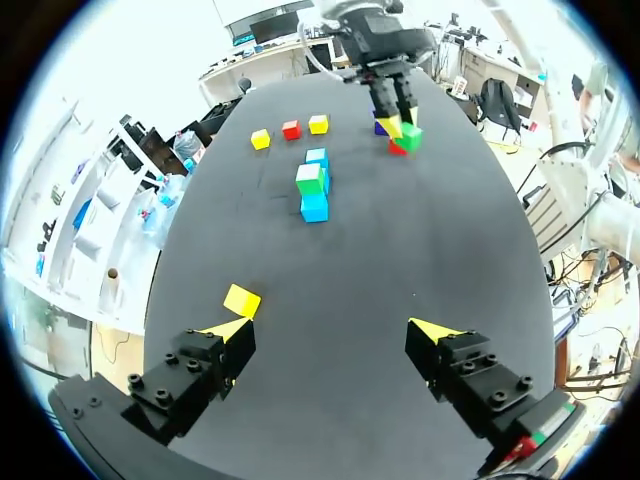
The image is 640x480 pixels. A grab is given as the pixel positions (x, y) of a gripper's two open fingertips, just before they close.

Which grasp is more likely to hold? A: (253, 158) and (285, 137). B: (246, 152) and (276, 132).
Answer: B

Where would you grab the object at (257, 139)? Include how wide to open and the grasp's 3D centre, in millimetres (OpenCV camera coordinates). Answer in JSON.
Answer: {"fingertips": [[251, 146], [274, 138]], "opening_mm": 55, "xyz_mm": [-144, -222, 403]}

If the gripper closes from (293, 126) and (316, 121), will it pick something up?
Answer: No

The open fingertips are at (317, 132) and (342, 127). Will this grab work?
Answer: No

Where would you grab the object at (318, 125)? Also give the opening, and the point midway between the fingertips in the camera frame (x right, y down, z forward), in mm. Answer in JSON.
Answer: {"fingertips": [[308, 128], [332, 127]], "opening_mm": 53, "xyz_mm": [-19, -241, 388]}

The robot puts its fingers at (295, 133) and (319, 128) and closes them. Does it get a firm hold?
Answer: No

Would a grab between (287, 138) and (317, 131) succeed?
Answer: No

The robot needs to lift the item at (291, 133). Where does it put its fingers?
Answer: [[281, 136], [305, 131]]

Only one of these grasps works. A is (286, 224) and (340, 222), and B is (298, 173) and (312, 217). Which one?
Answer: B

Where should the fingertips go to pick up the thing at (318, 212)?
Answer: [[294, 196], [332, 191]]

